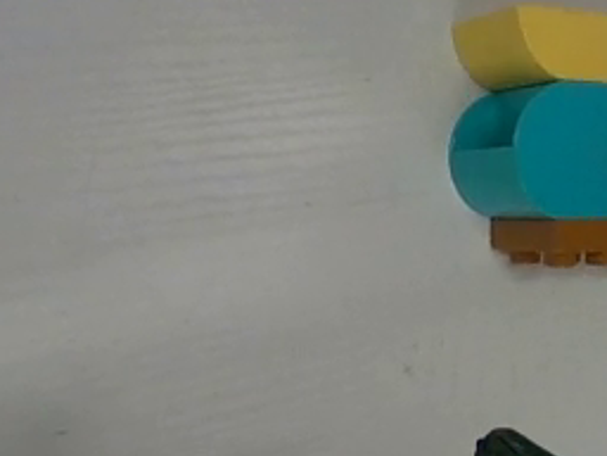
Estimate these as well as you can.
Please compute the straight-line distance between point (219, 340) and point (81, 39). (Unit: cm) Leave out the unit. Answer: 8.6
How far from the camera would you say point (219, 340) is (cm)? Leave out the unit. Answer: 25.4
Work out how far point (349, 357) is from the camera's viewpoint. (Unit: cm) Leave out the unit. Answer: 27.2
Length of the straight line joining point (380, 288) and point (349, 357) (cm)? Leave out the unit. Answer: 2.2
Camera-to-point (81, 39) range (cm)? Leave out the unit. Answer: 23.7
in the picture how much farther away point (551, 390) is than point (117, 226)
(Unit: cm) Leave out the unit. Answer: 6.4
